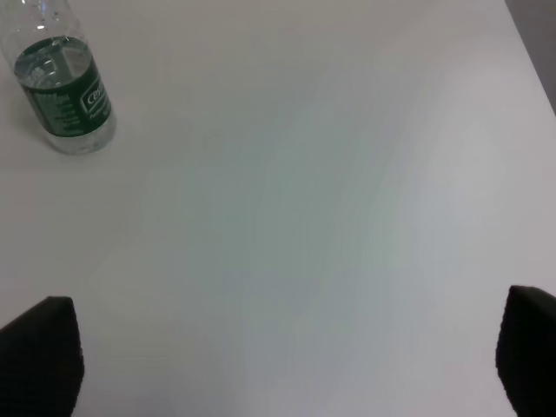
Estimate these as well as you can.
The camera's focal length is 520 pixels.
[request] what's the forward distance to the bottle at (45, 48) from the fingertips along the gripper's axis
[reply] 28.8 cm
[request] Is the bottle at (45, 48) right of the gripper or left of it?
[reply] left
